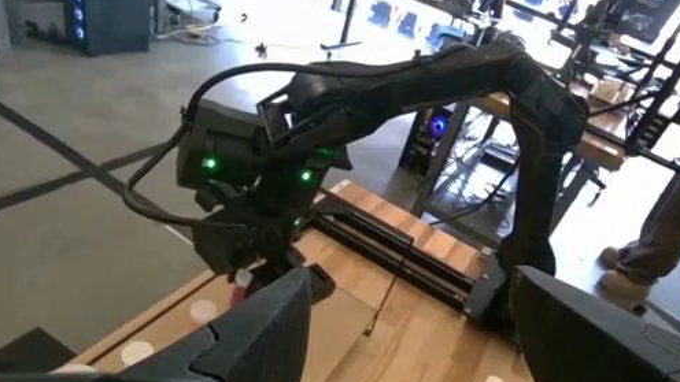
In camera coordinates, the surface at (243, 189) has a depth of 42.3 cm.
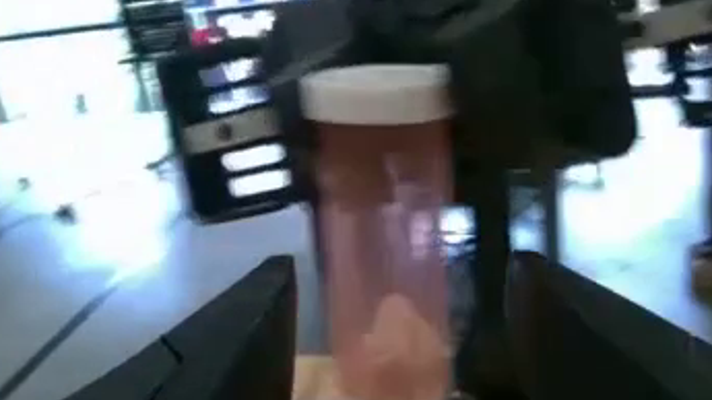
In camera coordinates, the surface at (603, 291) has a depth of 9.0 cm.
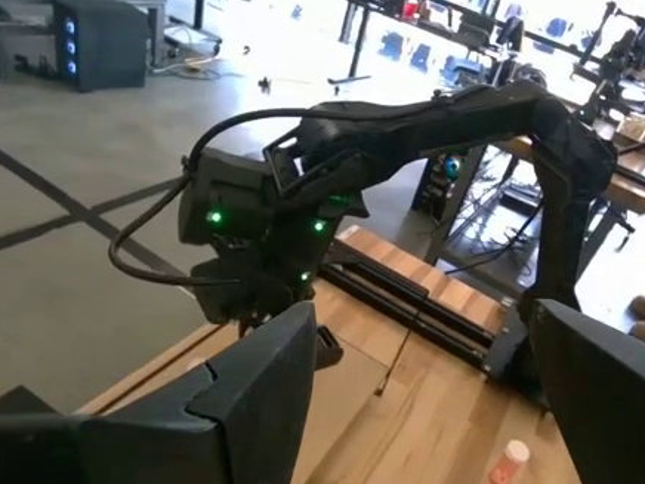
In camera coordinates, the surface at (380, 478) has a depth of 53.6 cm.
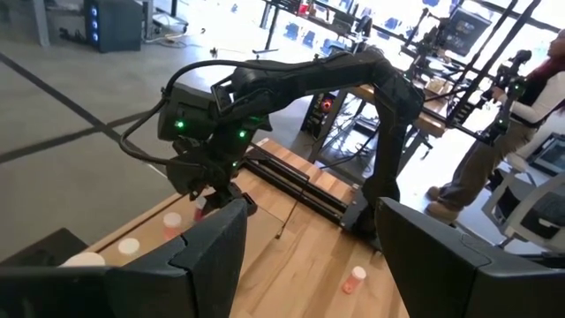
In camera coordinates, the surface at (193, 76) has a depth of 326.0 cm.
